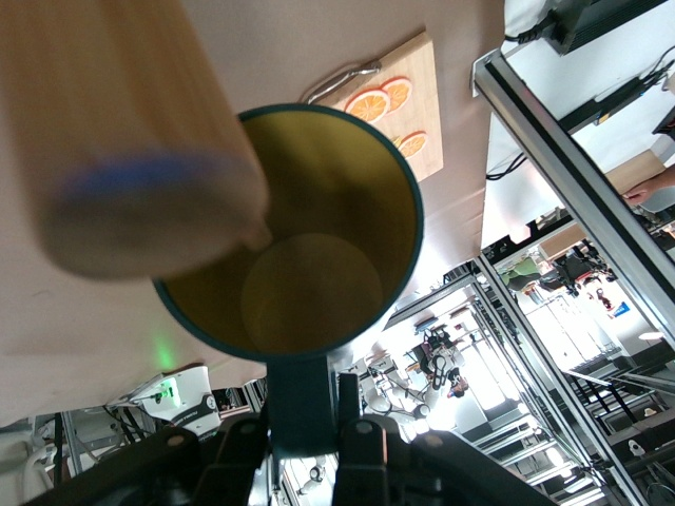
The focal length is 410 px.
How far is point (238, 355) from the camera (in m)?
0.105
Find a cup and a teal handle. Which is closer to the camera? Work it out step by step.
Cup: pixel (287, 306), depth ~ 17.1 cm
Teal handle: pixel (301, 385), depth ~ 11.6 cm
Depths: 11.6 < 17.1
Closer to the camera: teal handle
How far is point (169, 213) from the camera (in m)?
0.097
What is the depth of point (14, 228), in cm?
42.7
